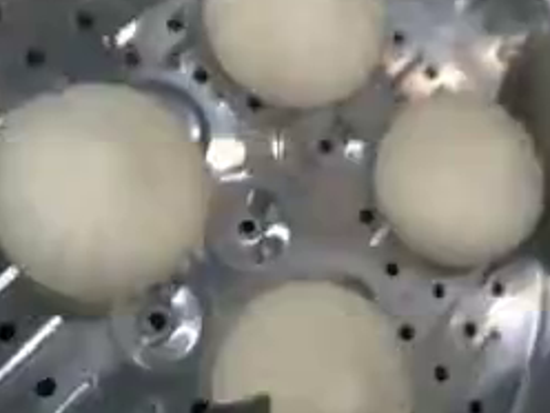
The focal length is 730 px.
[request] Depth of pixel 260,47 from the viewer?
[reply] 27.8 cm
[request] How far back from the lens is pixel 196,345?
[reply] 28.0 cm
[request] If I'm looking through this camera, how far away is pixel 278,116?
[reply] 30.7 cm
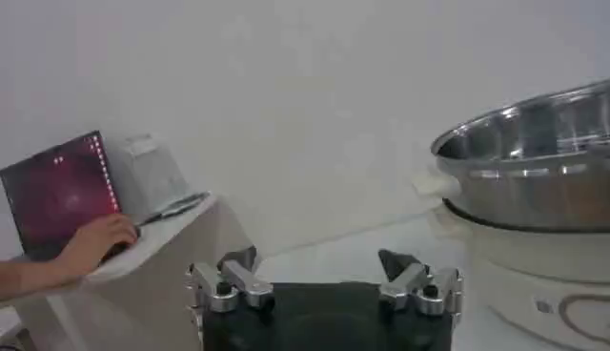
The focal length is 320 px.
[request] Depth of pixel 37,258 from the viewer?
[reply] 77.0 cm
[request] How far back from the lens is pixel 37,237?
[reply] 87.2 cm
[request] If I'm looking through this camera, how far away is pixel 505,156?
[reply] 47.4 cm
